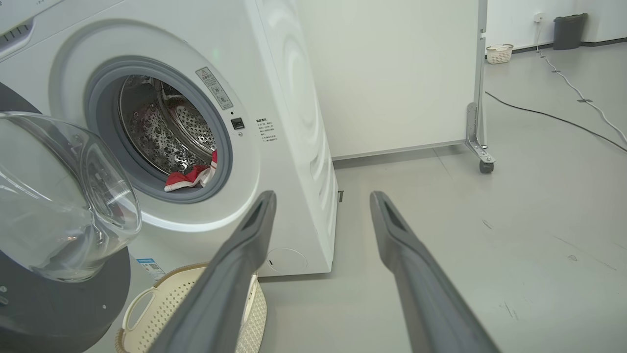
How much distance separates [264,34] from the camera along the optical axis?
39.5cm

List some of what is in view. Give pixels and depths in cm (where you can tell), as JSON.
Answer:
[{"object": "cable", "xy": [553, 116]}, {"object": "dark bin", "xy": [567, 24], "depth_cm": 203.5}]

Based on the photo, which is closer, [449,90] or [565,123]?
[449,90]

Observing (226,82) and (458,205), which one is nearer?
(226,82)

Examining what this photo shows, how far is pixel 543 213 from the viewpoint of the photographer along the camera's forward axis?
0.71 meters

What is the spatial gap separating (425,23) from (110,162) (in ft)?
3.25

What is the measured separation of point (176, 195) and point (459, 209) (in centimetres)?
85.8

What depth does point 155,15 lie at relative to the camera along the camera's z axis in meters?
0.37

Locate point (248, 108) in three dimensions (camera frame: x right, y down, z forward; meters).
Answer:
(-0.117, -0.151, 0.440)

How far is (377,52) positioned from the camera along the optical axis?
2.896 ft

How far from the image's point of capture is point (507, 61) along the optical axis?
2243 millimetres

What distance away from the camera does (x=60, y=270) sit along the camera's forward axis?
0.34 m

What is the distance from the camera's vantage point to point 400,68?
904mm

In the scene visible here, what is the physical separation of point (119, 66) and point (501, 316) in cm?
90.9

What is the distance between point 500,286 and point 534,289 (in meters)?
0.07

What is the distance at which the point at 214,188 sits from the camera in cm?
56.6

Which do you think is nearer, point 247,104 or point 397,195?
point 247,104

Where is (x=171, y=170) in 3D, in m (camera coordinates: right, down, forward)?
(-0.394, -0.061, 0.677)
